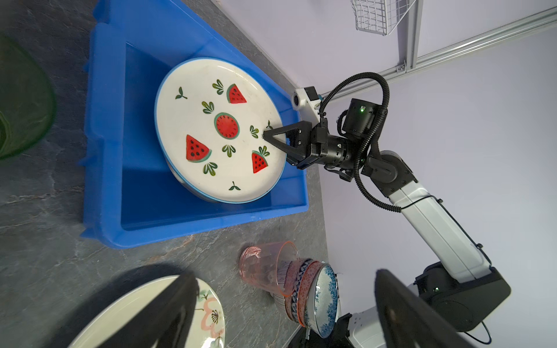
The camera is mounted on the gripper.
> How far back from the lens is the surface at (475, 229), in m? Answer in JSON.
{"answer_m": 0.596}
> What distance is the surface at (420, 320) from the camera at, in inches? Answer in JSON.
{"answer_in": 2.7}
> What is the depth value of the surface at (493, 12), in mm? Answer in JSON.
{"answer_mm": 550}
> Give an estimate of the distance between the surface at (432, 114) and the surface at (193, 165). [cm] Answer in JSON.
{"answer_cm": 78.9}
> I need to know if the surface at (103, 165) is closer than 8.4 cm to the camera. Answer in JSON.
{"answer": false}
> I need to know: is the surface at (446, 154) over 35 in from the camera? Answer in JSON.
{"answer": false}
